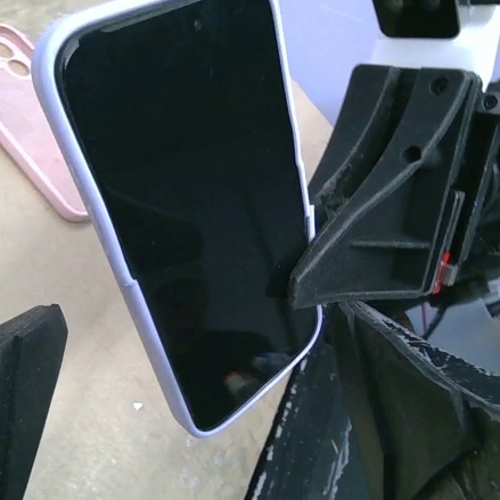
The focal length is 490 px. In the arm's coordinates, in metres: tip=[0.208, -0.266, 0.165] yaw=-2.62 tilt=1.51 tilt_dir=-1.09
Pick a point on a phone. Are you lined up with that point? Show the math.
Phone: pixel (191, 181)
Spot straight below the gripper: (181, 325)
Error right in the image ≈ -0.020 m (measured in the arm's xy plane; from this camera angle, the point appears right of the landing spot)
Error up in the image ≈ 0.027 m
Image right, in the arm's axes = (cos(yaw), sin(yaw)) = (cos(-2.62), sin(-2.62)) = (-0.867, -0.498)
Image up, in the arm's axes = (-sin(yaw), cos(yaw)) = (0.498, -0.867)
Move = error right × image right + error up × image up = -0.020 × (-0.867, -0.498) + 0.027 × (0.498, -0.867) = (0.031, -0.013) m
Goal = tip + move = (0.208, -0.266) + (0.031, -0.013) = (0.239, -0.279) m
Length of the move = √(0.031² + (-0.013)²) = 0.034 m
Lined up (within 0.02 m)? 0.034 ≥ 0.02, so no
